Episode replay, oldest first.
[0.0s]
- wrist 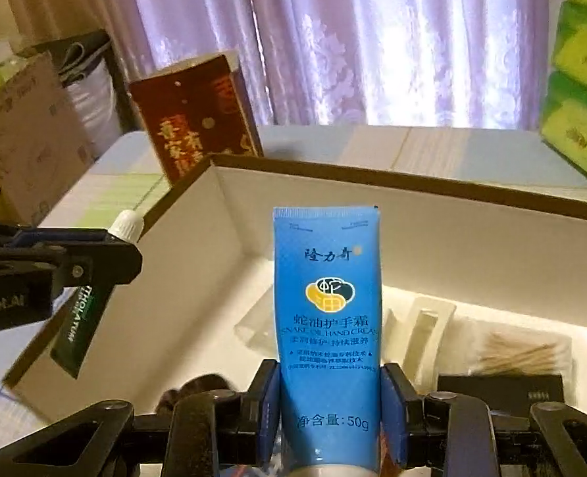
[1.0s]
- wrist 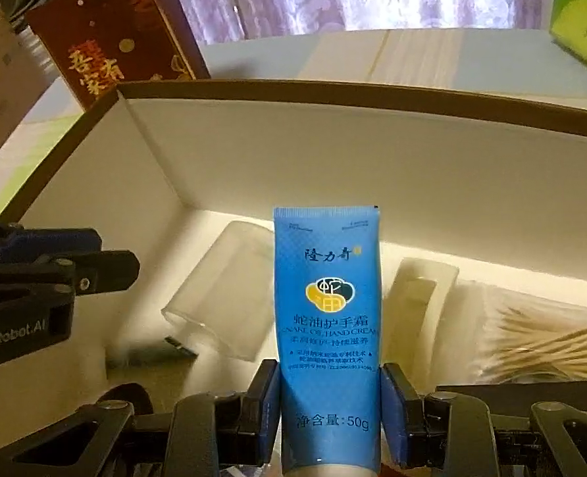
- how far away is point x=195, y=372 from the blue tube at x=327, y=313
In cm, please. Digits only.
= 16.3
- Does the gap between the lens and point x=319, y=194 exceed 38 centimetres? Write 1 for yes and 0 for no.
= 0
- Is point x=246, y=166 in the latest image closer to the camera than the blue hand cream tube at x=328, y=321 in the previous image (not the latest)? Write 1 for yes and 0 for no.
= 0
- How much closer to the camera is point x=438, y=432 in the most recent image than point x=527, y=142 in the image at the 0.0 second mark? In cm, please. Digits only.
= 43.2
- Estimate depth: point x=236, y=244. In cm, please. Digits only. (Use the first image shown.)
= 45.6
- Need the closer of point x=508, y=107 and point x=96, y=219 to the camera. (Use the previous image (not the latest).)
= point x=96, y=219
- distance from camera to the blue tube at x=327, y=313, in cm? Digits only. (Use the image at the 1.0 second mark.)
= 13.8
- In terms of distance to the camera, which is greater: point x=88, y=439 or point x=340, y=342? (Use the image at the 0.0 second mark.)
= point x=340, y=342
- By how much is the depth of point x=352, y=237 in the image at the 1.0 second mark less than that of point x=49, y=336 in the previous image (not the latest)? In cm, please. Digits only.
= 13.6
